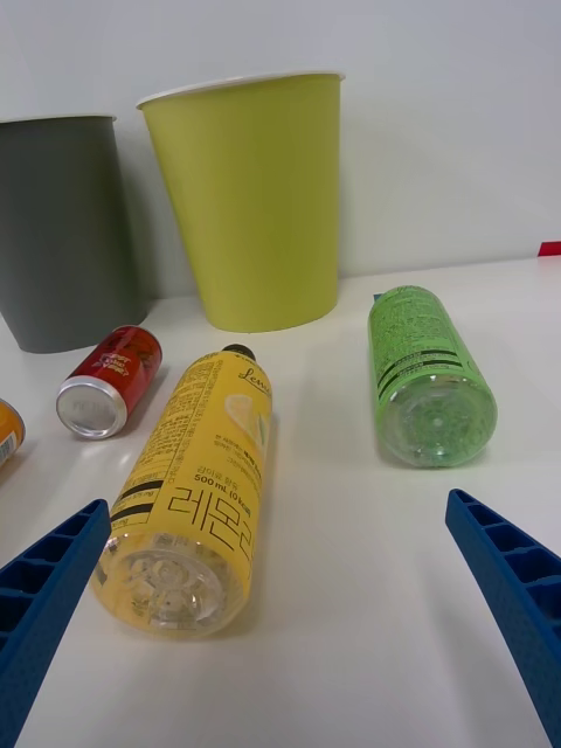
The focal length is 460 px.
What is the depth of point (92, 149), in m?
0.456
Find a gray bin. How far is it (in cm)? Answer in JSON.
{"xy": [66, 228], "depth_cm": 46.3}
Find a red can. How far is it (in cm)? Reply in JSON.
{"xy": [110, 381], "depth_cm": 32.9}
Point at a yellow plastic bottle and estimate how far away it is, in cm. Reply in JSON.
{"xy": [196, 485], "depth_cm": 18.4}
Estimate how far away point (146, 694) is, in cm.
17.4
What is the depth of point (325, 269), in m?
0.496
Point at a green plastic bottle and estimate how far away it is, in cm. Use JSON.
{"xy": [426, 374], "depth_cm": 23.8}
